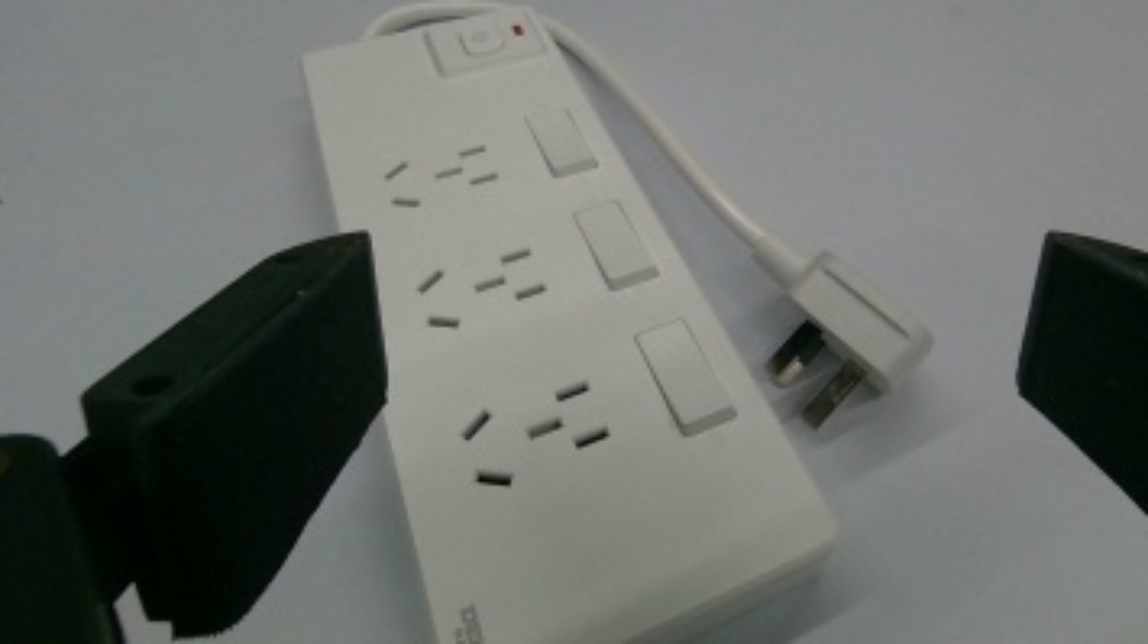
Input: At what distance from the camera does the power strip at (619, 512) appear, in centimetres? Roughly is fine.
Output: About 15 cm
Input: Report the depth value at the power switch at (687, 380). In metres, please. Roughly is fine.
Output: About 0.17 m
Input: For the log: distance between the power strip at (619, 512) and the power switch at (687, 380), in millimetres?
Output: About 34 mm
